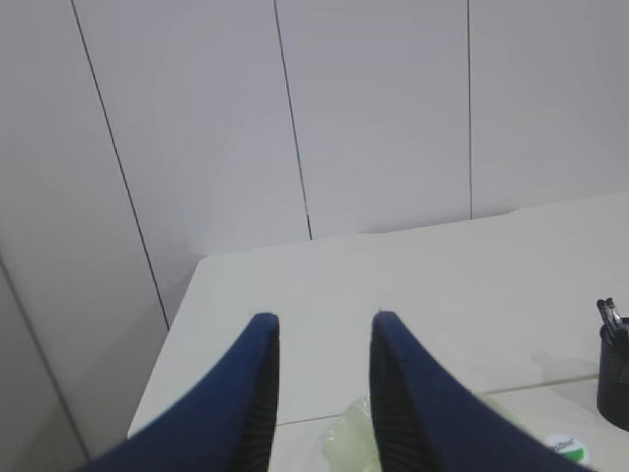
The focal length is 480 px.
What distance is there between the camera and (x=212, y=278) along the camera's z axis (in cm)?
109.6

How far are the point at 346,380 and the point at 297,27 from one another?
709 millimetres

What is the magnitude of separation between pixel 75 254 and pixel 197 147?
0.403m

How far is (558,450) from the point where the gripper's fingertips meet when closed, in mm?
305

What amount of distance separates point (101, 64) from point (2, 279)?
572mm

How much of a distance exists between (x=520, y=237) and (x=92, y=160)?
963 mm

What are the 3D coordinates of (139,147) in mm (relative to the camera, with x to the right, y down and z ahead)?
(-394, -165, 1087)

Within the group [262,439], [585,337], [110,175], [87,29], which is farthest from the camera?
[110,175]

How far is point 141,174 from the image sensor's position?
3.644ft

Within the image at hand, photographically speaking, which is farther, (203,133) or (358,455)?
(203,133)

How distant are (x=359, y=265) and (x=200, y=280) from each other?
0.361 metres

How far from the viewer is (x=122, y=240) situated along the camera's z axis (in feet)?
3.827

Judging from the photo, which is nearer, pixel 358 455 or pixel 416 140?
pixel 358 455

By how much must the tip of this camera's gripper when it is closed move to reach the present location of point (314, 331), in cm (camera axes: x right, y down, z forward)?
(-0.4, 16.2, 72.0)

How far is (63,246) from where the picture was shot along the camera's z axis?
3.810 feet

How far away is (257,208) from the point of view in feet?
3.836

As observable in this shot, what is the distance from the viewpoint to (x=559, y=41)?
3.488 feet

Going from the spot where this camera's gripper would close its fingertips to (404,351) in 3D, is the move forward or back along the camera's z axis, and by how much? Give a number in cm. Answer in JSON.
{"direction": "back", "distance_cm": 2.5}

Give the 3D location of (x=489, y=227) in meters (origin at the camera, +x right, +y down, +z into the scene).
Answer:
(0.409, 0.016, 1.137)

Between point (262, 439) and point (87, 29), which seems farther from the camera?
point (87, 29)

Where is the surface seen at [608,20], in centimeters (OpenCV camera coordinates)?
(63.4, -43.3, 105.1)

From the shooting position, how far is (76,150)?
1.077 meters

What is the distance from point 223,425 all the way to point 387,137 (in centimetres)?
108.9

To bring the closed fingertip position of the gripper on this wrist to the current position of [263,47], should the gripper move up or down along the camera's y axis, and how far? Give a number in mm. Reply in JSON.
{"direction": "up", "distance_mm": 396}

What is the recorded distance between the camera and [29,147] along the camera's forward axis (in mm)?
1067

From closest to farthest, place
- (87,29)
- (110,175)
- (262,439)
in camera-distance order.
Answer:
(262,439)
(87,29)
(110,175)

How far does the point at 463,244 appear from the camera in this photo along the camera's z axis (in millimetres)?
1074
